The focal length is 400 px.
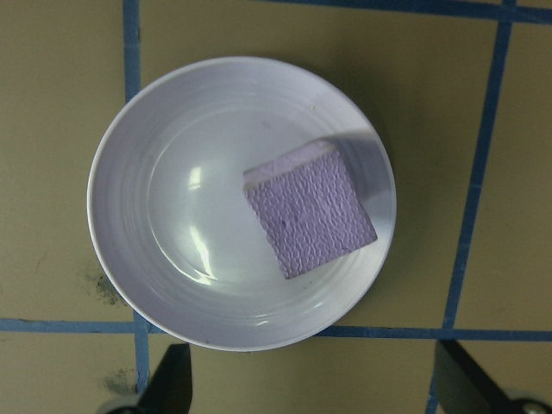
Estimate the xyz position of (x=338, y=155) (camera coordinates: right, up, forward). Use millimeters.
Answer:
(31, 27, 216)

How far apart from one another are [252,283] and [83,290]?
125mm

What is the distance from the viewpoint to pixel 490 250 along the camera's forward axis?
0.303 metres

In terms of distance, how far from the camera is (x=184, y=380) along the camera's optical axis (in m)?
0.134

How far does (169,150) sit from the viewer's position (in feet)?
0.873

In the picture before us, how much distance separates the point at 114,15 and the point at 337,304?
0.241 meters

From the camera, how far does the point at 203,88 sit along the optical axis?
250mm

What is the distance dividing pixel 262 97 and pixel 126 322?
0.195 m

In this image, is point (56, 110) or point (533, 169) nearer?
point (56, 110)

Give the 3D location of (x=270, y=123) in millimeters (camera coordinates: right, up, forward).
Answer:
(-7, 54, 267)

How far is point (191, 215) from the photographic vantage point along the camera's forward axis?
0.280 m

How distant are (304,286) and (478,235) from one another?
137 mm

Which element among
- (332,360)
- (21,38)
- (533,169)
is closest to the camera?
(21,38)

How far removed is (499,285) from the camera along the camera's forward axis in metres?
0.311

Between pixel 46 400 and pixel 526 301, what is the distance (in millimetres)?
392

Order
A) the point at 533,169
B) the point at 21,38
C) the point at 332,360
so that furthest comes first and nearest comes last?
the point at 332,360 > the point at 533,169 > the point at 21,38

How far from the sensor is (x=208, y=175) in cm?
27.4

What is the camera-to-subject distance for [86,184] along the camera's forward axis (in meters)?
0.274

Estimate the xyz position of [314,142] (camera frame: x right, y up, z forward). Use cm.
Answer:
(2.2, 4.0, 25.8)

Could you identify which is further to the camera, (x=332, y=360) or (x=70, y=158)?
(x=332, y=360)

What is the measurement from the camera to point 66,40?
25.1 centimetres

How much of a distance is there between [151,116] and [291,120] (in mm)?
90
